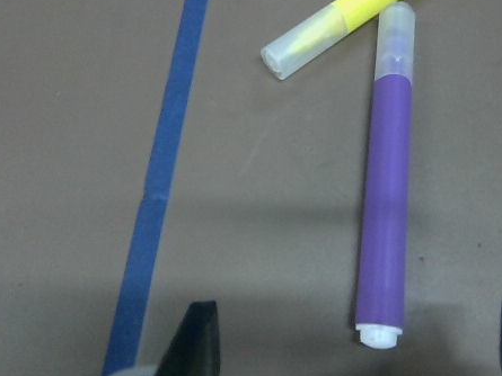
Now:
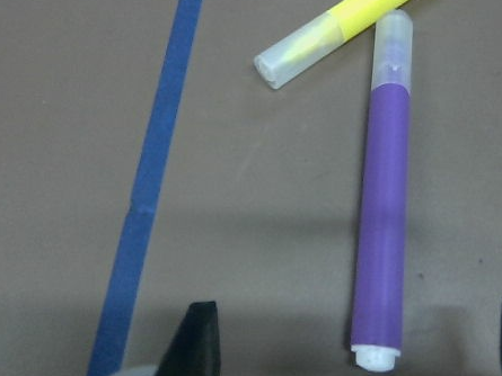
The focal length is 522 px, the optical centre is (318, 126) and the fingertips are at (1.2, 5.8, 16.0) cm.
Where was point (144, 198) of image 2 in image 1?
[158, 186]
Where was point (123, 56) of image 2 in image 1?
[134, 48]
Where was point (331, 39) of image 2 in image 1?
[335, 31]
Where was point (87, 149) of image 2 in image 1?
[101, 139]
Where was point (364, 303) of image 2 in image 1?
[368, 285]
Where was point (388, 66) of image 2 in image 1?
[391, 58]
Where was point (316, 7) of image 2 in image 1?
out of view
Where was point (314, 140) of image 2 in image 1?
[319, 129]
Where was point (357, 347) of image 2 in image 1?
[361, 326]
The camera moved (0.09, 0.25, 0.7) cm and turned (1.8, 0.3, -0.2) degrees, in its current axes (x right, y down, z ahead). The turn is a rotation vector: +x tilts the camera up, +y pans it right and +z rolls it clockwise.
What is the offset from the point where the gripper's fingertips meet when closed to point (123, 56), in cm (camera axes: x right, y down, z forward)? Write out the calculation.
Match in image 1: (134, 48)
Lens distortion: small
Without the rotation = (134, 48) rotated by (-1.8, -0.3, 0.2) degrees = (132, 64)
Shift in x = 132 - 123 = 9 px, too small to triangulate
Depth ≈ 21.1 cm
Right of the camera = (x - centre x) * depth / focal length = (123 - 318) * 21.1 / 522 = -7.9 cm
Down from the camera = (y - centre y) * depth / focal length = (56 - 126) * 21.1 / 522 = -2.8 cm
From the fingertips = (right, down, depth) - fingertips = (-7.9, -2.8, 21.1) - (1.2, 5.8, 16.0) = (-9.1, -8.6, 5.1) cm
Would the fingertips close on that exact spot? no
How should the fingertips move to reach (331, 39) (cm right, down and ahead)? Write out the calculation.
Match in image 1: (335, 31)
Lens distortion: small
Without the rotation = (335, 31) rotated by (-1.8, -0.3, 0.2) degrees = (332, 48)
Shift in y = 48 - 39 = 9 px, too small to triangulate
Depth ≈ 20.9 cm
Right of the camera = (x - centre x) * depth / focal length = (331 - 318) * 20.9 / 522 = 0.5 cm
Down from the camera = (y - centre y) * depth / focal length = (39 - 126) * 20.9 / 522 = -3.5 cm
From the fingertips = (right, down, depth) - fingertips = (0.5, -3.5, 20.9) - (1.2, 5.8, 16.0) = (-0.7, -9.3, 4.9) cm
Would the fingertips close on that exact spot? no
